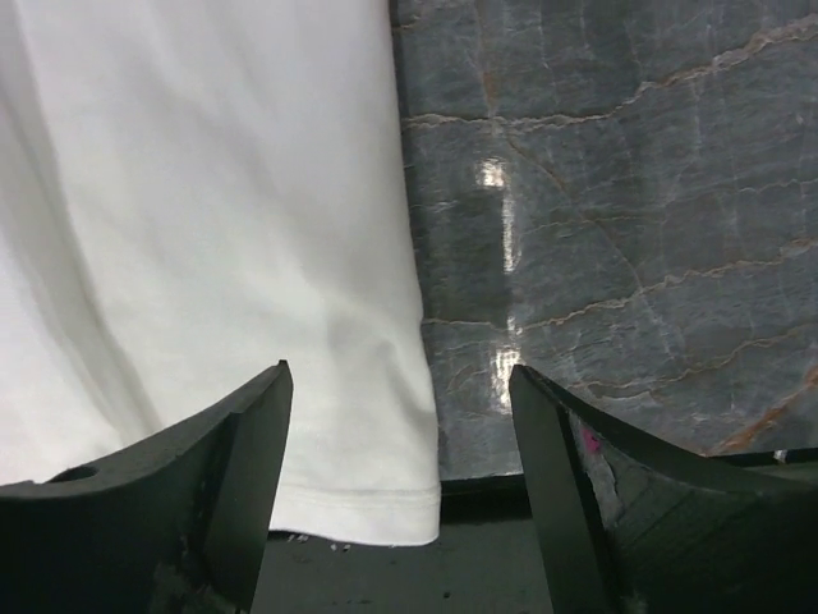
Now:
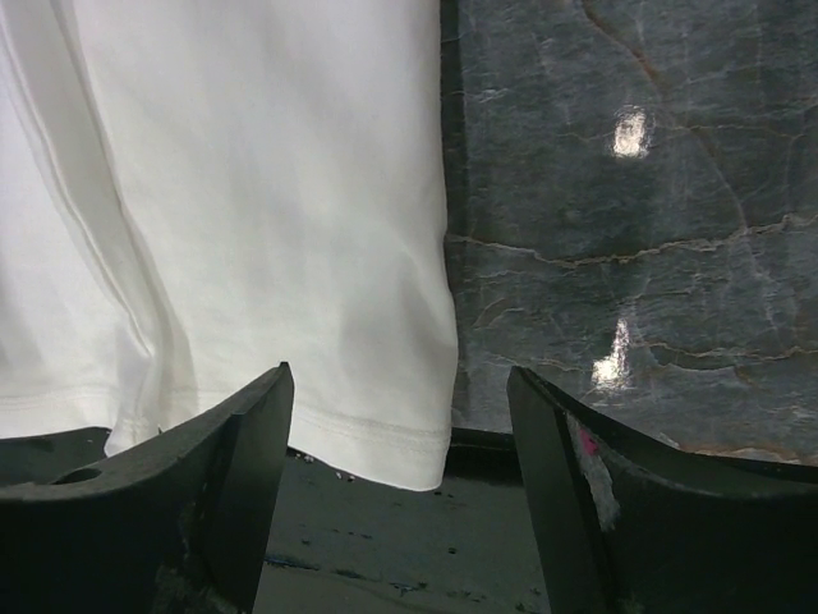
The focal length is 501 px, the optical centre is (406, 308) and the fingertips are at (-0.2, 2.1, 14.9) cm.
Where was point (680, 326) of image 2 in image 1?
[607, 366]
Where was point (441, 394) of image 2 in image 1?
[430, 454]
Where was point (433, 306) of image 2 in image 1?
[413, 380]
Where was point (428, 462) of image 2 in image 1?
[427, 517]
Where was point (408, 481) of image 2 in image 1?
[411, 538]
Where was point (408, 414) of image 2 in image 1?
[404, 477]
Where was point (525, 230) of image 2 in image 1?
[481, 308]
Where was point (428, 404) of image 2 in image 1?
[421, 465]
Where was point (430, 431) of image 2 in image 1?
[425, 489]
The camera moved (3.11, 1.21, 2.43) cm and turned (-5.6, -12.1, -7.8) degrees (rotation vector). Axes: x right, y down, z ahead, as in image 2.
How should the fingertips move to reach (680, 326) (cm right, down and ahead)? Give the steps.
Same point in image 1: (607, 366)
Lens distortion: small
With the camera's turn undone = (607, 366) rotated by (5.6, 12.1, 7.8) degrees = (732, 358)
Disparity in x = 732 - 680 = 52 px
Pixels from centre = 732 - 406 = 326 px
Depth = (focal length * move right - pixels from centre * move ahead) / disparity = (501 * 3.11 - 326 * 2.43) / 52 = (1558.11 - 792.18) / 52 = 765.93 / 52 = 14.7 cm
Right of the camera = (x - centre x) * depth / focal length = (680 - 406) * 14.7 / 501 = 8.0 cm
Down from the camera = (y - centre y) * depth / focal length = (326 - 308) * 14.7 / 501 = 0.5 cm
Offset = (right, down, depth) - fingertips = (8.0, 0.5, 14.7) - (-0.2, 2.1, 14.9) = (8.2, -1.6, -0.2) cm
Between the fingers? no
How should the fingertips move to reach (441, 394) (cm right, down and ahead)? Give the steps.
Same point in image 1: (430, 454)
Lens distortion: small
With the camera's turn undone = (430, 454) rotated by (5.6, 12.1, 7.8) degrees = (519, 415)
Disparity in x = 519 - 441 = 78 px
Pixels from centre = 519 - 406 = 113 px
Depth = (focal length * move right - pixels from centre * move ahead) / disparity = (501 * 3.11 - 113 * 2.43) / 78 = (1558.11 - 274.59) / 78 = 1283.52 / 78 = 16.5 cm
Right of the camera = (x - centre x) * depth / focal length = (441 - 406) * 16.5 / 501 = 1.2 cm
Down from the camera = (y - centre y) * depth / focal length = (394 - 308) * 16.5 / 501 = 2.8 cm
Offset = (right, down, depth) - fingertips = (1.2, 2.8, 16.5) - (-0.2, 2.1, 14.9) = (1.4, 0.7, 1.6) cm
Between the fingers? maybe
